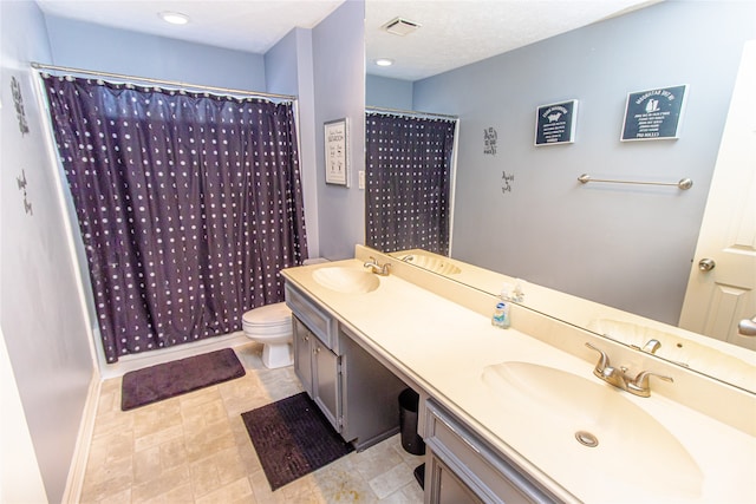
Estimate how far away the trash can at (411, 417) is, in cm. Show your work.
Opposite edges: (405, 388), (414, 455)
Physical size ≈ 34.1 cm
Size in the image = sqrt((414 - 405)^2 + (455 - 388)^2) = 68 px
Focal length ≈ 350 px
Distance = focal length * physical size / size in the image = 350 * 34.1 / 68 = 175.5 cm
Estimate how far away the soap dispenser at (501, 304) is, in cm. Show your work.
Opposite edges: (503, 284), (503, 328)
Physical size ≈ 17.2 cm
Size in the image = 328 - 284 = 44 px
Distance = focal length * physical size / size in the image = 350 * 17.2 / 44 = 136.8 cm
